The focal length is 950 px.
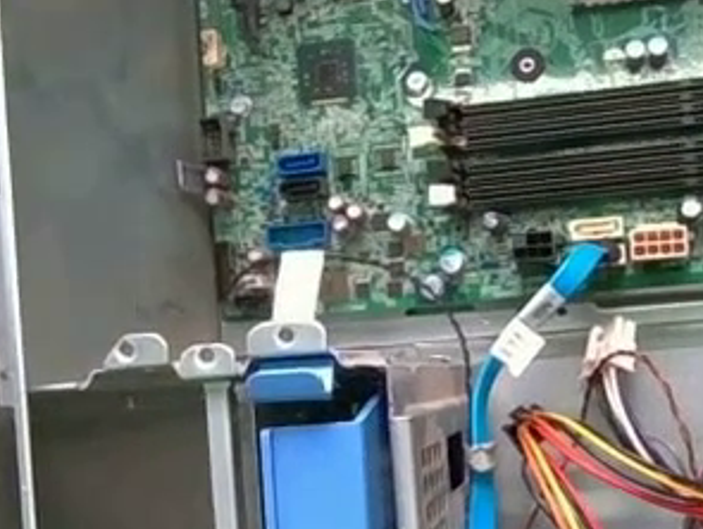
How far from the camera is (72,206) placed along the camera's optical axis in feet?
0.918

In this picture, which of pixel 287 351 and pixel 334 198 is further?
pixel 334 198

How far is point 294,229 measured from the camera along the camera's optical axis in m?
0.344

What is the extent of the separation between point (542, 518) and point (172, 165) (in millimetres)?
179

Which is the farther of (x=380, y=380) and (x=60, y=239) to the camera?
(x=60, y=239)

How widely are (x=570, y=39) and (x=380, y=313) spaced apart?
115 millimetres

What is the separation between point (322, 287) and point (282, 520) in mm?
154

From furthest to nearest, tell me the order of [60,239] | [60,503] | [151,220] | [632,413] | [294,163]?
[294,163] > [151,220] > [632,413] > [60,239] > [60,503]

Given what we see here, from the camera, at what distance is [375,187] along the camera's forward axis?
1.117ft

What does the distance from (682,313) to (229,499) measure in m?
0.185

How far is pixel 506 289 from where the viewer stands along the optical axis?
32.4 cm

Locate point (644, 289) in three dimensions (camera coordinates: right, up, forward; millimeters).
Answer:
(99, -8, 312)

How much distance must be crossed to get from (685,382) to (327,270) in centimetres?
13.2

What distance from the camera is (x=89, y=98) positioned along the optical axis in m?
0.295

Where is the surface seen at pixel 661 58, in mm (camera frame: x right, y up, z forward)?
(104, 69, 315)

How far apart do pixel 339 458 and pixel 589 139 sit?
0.558 ft

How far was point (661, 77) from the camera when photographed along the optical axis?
31.6cm

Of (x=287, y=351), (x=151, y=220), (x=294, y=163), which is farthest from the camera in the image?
(x=294, y=163)

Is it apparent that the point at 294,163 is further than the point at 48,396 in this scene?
Yes

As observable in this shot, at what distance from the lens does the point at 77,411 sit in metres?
0.262

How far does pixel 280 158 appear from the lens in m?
0.343

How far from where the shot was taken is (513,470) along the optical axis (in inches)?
12.77

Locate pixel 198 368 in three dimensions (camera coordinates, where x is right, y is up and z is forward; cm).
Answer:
(-3.2, -2.2, 20.1)
